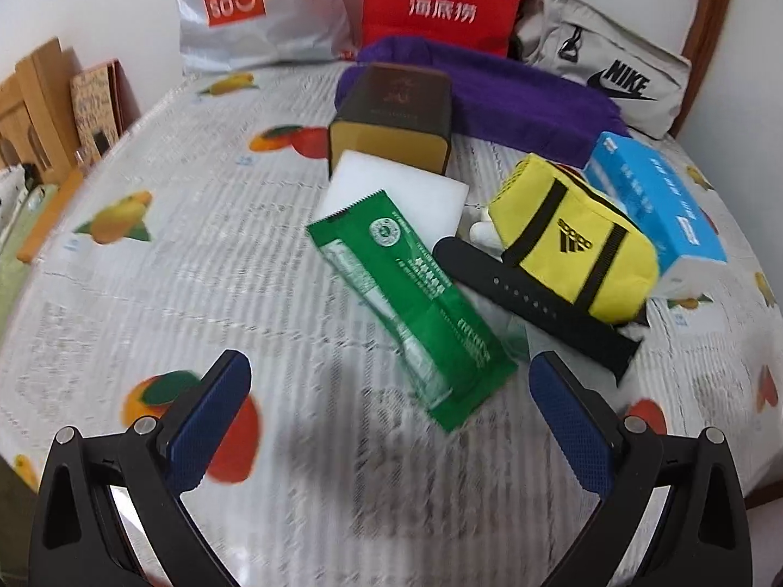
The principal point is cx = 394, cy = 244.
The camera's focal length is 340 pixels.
Question: Determine the vector, in millimetres, from the camera's origin to the blue tissue pack, with components along x right, y forward, z up.
Answer: 204, 233, 78

Question: quick one: x, y, z of the green packet from the camera in millimetres? axes x right, y forward, z up.
Answer: 32, 158, -52

